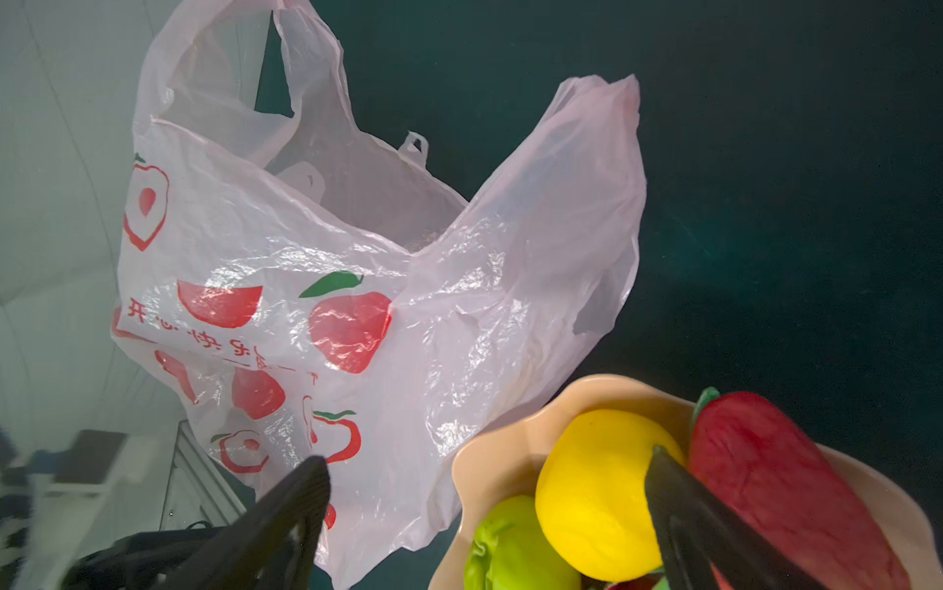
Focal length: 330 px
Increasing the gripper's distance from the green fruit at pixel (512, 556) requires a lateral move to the left.
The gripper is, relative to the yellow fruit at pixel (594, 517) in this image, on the left.
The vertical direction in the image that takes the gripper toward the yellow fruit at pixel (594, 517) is down.
